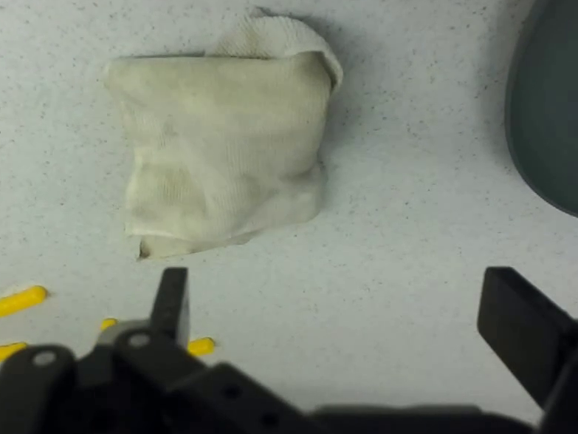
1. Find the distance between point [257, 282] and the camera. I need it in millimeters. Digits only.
449
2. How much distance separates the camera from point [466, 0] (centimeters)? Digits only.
28.6
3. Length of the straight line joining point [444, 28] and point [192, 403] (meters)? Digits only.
0.263
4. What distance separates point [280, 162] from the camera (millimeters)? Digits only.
320
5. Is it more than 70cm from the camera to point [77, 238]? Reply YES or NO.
NO
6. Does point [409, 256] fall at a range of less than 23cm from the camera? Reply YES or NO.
NO
